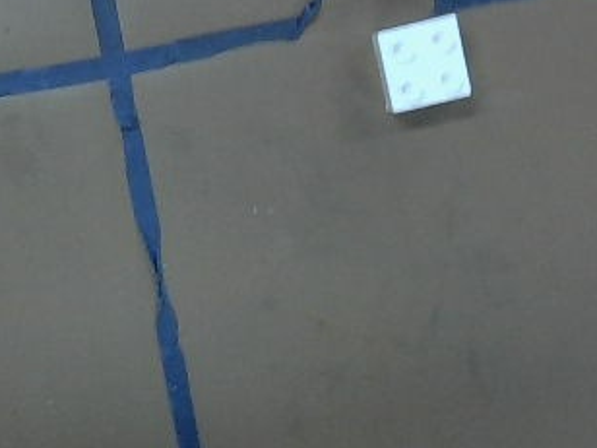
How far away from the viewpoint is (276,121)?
0.375 m

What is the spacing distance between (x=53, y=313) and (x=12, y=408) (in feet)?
0.151

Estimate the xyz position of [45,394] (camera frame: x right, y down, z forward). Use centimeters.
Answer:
(-10.9, 7.4, 39.0)

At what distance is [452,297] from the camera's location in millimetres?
390

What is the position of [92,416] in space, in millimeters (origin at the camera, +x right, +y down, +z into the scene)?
(-90, 83, 392)

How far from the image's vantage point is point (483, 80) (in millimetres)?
376

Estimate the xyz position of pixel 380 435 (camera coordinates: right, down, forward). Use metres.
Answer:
(0.035, 0.091, 0.398)

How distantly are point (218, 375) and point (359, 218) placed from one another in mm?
91

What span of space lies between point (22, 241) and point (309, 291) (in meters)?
0.124

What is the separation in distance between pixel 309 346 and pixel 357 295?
0.099 feet

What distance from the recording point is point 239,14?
36.8 cm

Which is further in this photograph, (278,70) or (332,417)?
(332,417)

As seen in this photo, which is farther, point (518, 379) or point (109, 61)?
point (518, 379)

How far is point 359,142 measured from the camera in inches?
14.88

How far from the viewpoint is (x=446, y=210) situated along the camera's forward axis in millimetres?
384

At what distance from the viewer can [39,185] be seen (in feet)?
1.231

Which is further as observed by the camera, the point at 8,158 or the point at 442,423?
the point at 442,423

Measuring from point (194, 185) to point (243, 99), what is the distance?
0.041 meters

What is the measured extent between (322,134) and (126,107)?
0.271ft

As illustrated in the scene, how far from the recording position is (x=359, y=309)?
1.277 feet

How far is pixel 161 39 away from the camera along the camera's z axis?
36.8 centimetres
